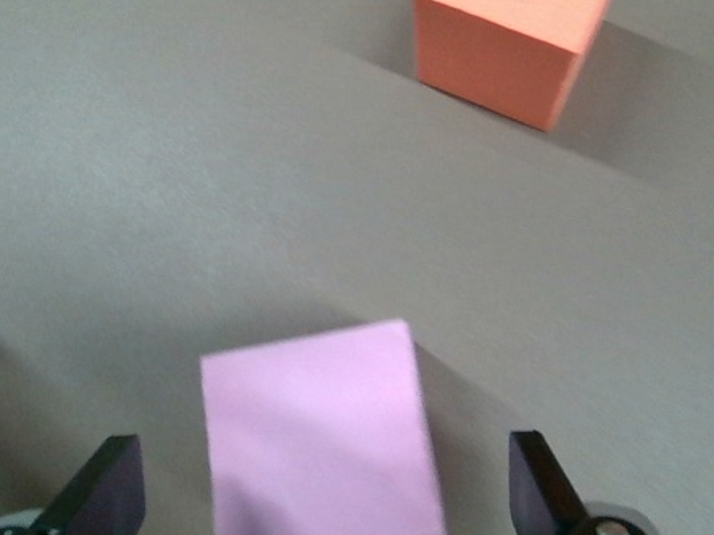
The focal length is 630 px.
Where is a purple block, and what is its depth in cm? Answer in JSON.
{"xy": [323, 468], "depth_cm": 16.7}
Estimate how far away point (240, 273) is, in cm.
25.3
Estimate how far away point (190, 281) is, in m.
0.26
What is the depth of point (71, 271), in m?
0.26
